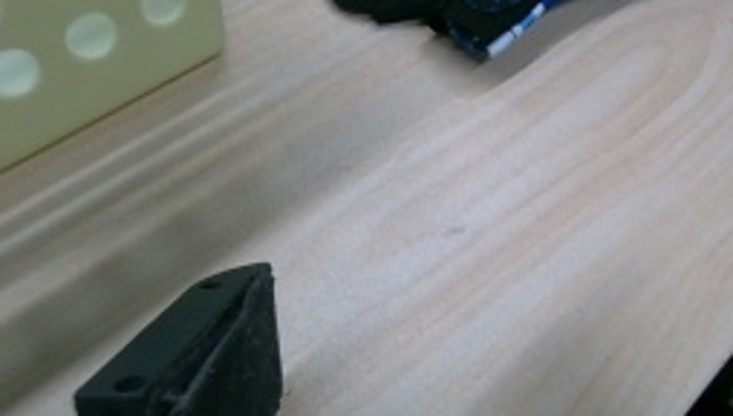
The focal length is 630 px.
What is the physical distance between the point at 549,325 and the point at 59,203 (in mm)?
100

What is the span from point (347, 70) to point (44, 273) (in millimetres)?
77

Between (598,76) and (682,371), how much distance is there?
0.078 metres

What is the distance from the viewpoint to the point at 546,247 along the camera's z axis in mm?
131

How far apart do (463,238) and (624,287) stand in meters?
0.036

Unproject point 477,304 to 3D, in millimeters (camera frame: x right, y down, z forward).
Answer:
(22, 19, 123)

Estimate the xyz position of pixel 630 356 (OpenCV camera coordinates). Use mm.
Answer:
(53, 30, 118)

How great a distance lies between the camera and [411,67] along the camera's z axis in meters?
0.156

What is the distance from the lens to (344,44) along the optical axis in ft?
0.522

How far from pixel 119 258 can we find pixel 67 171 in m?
0.024

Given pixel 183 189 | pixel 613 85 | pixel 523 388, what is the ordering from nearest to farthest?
1. pixel 523 388
2. pixel 183 189
3. pixel 613 85

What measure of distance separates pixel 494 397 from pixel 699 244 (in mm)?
61

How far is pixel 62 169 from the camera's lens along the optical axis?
0.137 m

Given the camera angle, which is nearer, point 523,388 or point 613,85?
point 523,388

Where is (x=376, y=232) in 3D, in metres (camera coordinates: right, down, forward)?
(0.003, 0.005, 0.132)

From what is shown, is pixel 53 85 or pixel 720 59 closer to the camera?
pixel 53 85

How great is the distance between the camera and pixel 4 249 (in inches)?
5.02

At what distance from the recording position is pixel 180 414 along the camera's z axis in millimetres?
66

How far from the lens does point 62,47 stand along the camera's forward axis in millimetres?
123

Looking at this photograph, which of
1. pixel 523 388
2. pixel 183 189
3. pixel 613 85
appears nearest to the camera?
pixel 523 388

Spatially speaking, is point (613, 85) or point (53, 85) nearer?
point (53, 85)

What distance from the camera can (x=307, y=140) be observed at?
0.143 metres

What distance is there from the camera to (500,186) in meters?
0.139
